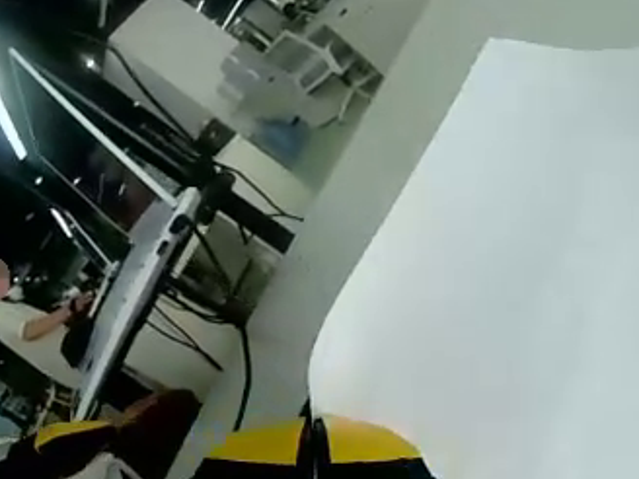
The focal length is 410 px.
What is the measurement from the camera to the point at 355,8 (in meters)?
2.35

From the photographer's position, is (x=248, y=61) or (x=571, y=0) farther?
(x=248, y=61)

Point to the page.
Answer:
[601,312]

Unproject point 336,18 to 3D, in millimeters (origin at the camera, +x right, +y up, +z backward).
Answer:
(124, 1498, -2509)

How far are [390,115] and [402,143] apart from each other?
95mm

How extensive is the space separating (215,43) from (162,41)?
0.58 meters

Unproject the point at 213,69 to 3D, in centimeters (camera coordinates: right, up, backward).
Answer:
(-110.3, 179.9, -397.5)

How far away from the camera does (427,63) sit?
51.6cm

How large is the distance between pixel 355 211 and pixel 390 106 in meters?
0.19

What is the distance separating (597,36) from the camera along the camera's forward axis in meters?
0.24

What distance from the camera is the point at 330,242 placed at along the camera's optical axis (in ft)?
1.41

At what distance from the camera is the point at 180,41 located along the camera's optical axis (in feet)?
12.84

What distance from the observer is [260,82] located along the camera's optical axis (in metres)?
3.51

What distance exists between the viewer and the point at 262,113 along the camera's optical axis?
151.72 inches

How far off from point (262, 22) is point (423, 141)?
14.971ft

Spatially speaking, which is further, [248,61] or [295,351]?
[248,61]

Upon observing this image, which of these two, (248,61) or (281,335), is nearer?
(281,335)

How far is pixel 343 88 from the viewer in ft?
10.16
